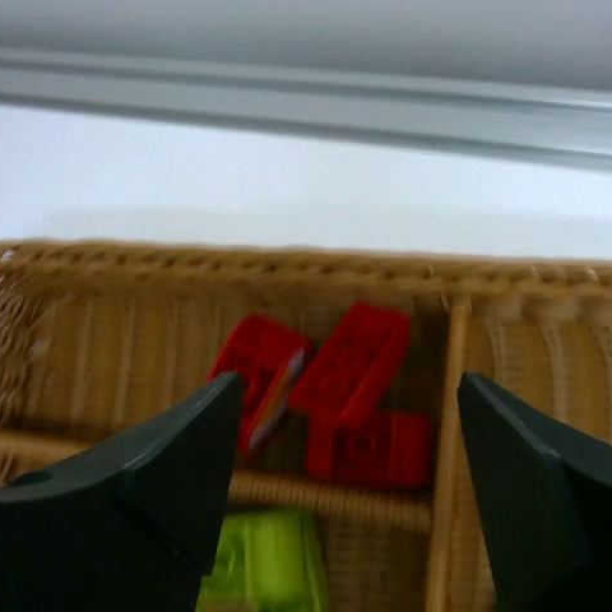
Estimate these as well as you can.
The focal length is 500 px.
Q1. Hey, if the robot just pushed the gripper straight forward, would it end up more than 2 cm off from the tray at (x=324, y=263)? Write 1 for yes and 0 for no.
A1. 1

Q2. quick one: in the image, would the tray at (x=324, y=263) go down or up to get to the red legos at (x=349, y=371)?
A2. down

